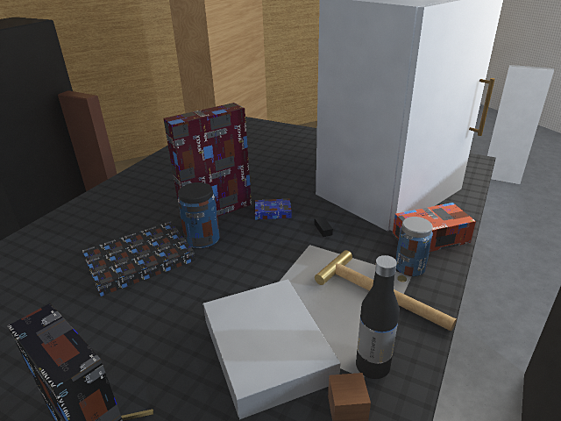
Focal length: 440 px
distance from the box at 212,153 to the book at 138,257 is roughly 30.9 cm
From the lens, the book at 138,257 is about 101.1 cm away.
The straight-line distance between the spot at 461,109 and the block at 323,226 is 45.0 cm.
